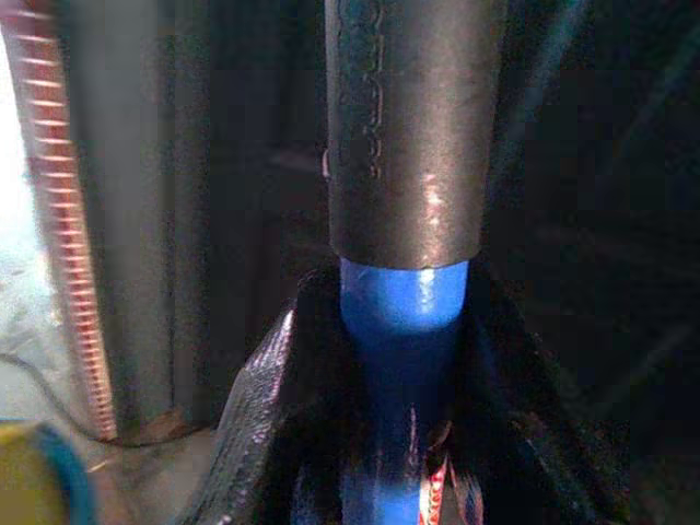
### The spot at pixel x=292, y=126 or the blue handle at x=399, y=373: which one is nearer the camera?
the blue handle at x=399, y=373

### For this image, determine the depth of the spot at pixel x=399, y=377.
6.9 cm

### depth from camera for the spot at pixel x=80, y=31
40.5 cm

